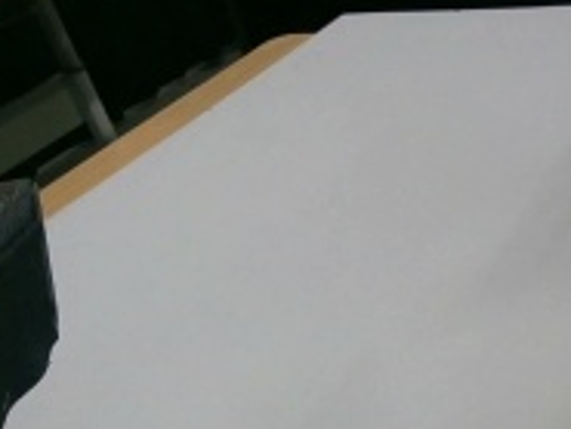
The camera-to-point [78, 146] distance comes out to 7.4 feet.
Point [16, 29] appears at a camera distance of 6.2 feet.
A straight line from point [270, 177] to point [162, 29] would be 7.2 feet long.
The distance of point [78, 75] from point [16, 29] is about 0.9 feet.
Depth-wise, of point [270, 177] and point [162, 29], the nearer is point [270, 177].
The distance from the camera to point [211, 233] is 1.3 feet.
